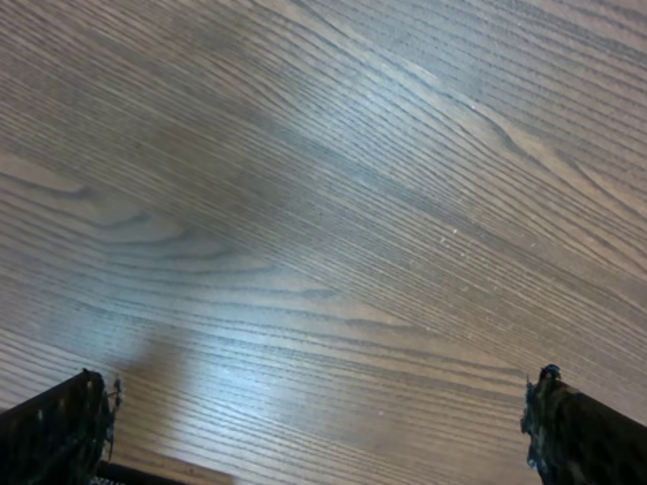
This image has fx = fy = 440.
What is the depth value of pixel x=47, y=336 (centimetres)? approx. 31.1 centimetres
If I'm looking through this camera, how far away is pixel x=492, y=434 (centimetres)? approx. 38.2 centimetres
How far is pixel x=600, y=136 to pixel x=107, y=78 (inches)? approx. 13.2 inches
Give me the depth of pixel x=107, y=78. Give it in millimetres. approx. 267 millimetres
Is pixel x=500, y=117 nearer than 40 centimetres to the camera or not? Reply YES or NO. YES
